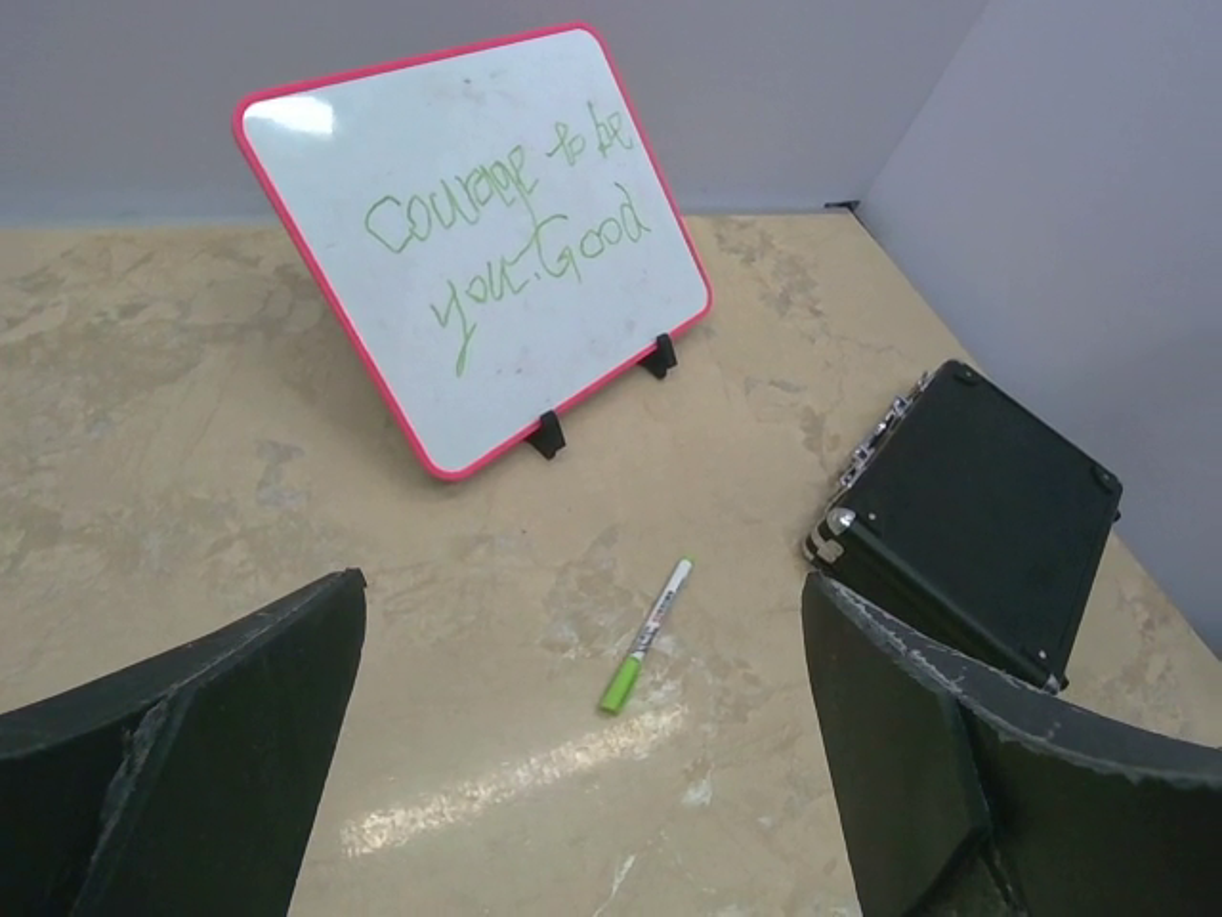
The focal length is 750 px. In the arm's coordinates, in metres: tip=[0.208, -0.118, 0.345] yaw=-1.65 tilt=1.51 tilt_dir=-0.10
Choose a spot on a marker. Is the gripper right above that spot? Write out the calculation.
Marker: pixel (617, 692)
Where the gripper would land: (434, 877)
Gap right in the picture ≈ 0.101 m
Gap up in the picture ≈ 0.112 m
Picture right, in the arm's axes = (cos(yaw), sin(yaw)) = (cos(-1.65), sin(-1.65)) = (-0.079, -0.997)
Picture up, in the arm's axes = (-sin(yaw), cos(yaw)) = (0.997, -0.079)
Move = gap right × picture right + gap up × picture up = 0.101 × (-0.079, -0.997) + 0.112 × (0.997, -0.079) = (0.104, -0.110) m
Goal = tip + move = (0.208, -0.118) + (0.104, -0.110) = (0.312, -0.228) m
Distance to move = √(0.104² + (-0.110)²) = 0.151 m
Lined up (within 0.02 m)? 0.151 ≥ 0.02, so no
